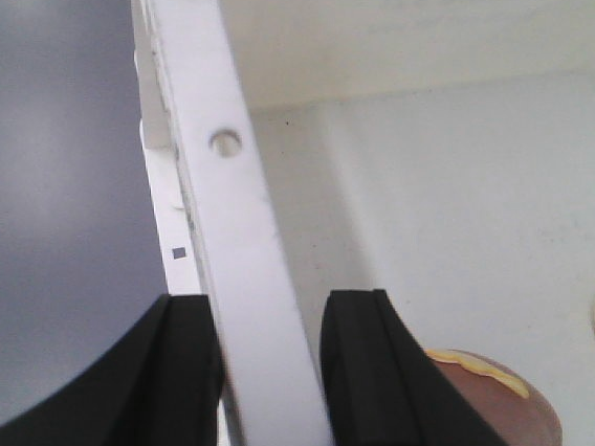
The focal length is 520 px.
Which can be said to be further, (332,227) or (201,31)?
(332,227)

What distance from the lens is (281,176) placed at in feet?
1.153

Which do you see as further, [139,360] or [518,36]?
[518,36]

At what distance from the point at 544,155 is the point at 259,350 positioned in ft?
1.203

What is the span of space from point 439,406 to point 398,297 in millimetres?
266

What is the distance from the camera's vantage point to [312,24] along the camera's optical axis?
27.8 cm

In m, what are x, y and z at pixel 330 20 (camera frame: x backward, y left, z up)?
(-0.278, -0.018, 0.110)

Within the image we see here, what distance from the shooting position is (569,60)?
0.409 metres

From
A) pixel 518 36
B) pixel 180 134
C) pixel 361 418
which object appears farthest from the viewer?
pixel 518 36

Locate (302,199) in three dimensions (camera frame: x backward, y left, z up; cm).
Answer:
(-34.6, -0.3, 1.6)

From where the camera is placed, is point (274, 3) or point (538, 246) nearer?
point (274, 3)

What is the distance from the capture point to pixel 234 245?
103 millimetres

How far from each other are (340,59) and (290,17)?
0.202 feet

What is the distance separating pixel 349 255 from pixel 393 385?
0.835 ft

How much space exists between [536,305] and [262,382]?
1.031ft

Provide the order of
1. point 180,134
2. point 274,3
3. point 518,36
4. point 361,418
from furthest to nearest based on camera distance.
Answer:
1. point 518,36
2. point 274,3
3. point 180,134
4. point 361,418

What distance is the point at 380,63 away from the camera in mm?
338

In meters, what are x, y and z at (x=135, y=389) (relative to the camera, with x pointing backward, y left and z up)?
(-0.077, 0.024, -0.025)

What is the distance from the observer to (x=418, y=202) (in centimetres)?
36.3

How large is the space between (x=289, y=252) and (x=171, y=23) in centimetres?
24.0

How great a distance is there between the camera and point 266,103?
0.352 m

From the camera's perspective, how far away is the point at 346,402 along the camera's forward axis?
83 mm

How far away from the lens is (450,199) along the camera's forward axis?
36.8cm
